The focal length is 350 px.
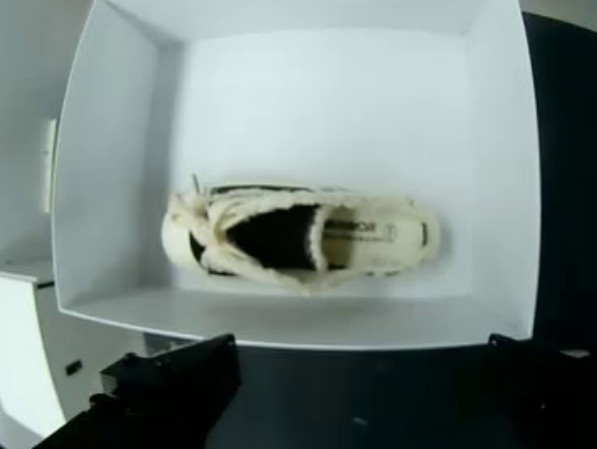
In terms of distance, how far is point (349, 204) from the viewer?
27.5 centimetres

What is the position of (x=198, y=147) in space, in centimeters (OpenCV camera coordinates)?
(-11.3, -8.3, 36.7)

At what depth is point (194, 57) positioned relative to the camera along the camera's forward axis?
0.368 m

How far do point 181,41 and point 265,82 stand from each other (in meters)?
0.133

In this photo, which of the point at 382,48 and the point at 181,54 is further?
the point at 181,54

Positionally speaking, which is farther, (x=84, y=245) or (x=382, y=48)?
(x=382, y=48)

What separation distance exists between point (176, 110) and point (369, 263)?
27.5 cm

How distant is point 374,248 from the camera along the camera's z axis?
1.005ft

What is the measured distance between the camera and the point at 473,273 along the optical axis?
31.2 cm

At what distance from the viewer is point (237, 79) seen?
35.8cm

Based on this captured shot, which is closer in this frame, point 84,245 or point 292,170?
point 84,245

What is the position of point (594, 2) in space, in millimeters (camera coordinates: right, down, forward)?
(1233, -1004, 841)

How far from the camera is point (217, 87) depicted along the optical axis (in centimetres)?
36.2

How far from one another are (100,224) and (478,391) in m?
0.441

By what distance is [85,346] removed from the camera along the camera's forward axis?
0.762 m

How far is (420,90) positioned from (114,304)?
36.9 cm

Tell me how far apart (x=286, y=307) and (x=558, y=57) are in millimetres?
425

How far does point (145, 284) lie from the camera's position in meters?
0.381

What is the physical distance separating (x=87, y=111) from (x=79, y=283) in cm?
15.8

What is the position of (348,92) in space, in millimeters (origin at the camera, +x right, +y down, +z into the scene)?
(48, -137, 338)

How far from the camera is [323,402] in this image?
0.348 m
